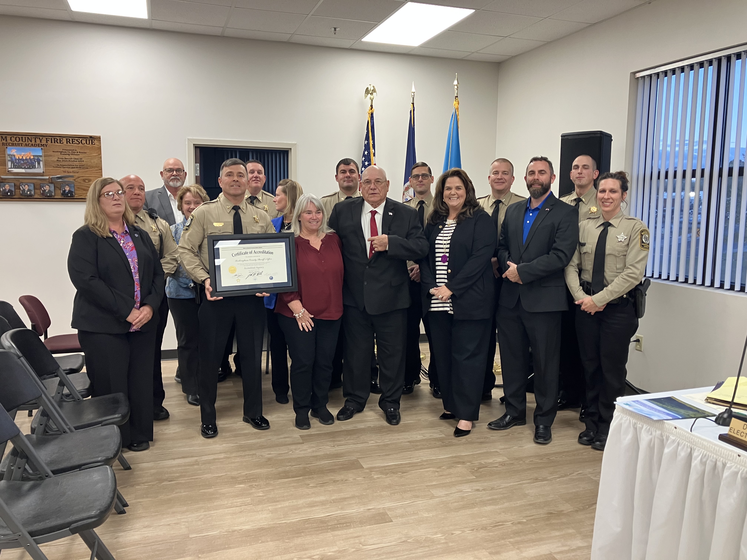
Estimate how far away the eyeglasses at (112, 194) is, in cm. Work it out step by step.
Edge pixels: (100, 195), (125, 192)
Real size: about 14.4 cm
Apparent size = sqrt((125 - 100)^2 + (195 - 192)^2) = 25 px
Focal length: about 600 px
Distance = focal length * real size / apparent size = 600 * 14.4 / 25 = 345.6 cm
